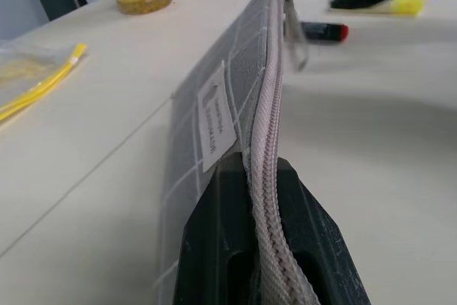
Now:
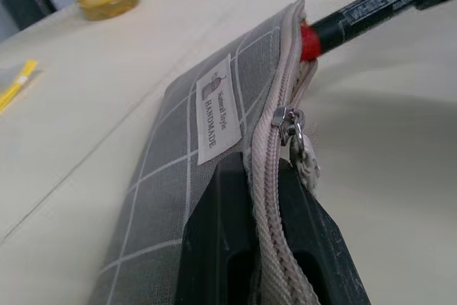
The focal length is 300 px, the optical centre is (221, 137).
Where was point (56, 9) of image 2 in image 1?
[86, 1]
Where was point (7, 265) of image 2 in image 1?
[87, 194]
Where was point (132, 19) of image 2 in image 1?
[166, 16]
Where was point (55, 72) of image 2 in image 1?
[100, 56]
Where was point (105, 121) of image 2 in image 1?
[152, 98]
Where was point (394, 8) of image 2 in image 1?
moved
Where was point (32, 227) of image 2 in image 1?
[102, 170]
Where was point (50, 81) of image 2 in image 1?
[97, 64]
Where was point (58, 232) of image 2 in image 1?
[124, 175]
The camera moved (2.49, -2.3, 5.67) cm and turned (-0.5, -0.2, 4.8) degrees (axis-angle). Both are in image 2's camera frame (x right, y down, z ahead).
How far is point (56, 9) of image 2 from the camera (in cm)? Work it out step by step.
Match in image 1: (86, 1)
Lens distortion: small
With the camera's turn undone = (86, 1) rotated by (0.5, 0.2, -4.8) degrees = (76, 10)
Shift in x = 76 − 56 = 20 px
Pixels from centre = 76 − 221 = -145 px
Depth = (focal length × move right − pixels from centre × move ahead) ÷ shift = (300 × 2.49 − (-145) × 5.67) ÷ 20 = (747 − (-822.15)) ÷ 20 = 1569.15 ÷ 20 = 78.5 cm
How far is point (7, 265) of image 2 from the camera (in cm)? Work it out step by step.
Match in image 1: (87, 194)
Lens distortion: small
With the camera's turn undone = (87, 194) rotated by (0.5, 0.2, -4.8) degrees = (94, 202)
Shift in x = 94 − 7 = 87 px
Pixels from centre = 94 − 221 = -127 px
Depth = (focal length × move right − pixels from centre × move ahead) ÷ shift = (300 × 2.49 − (-127) × 5.67) ÷ 87 = (747 − (-720.09)) ÷ 87 = 1467.09 ÷ 87 = 16.9 cm
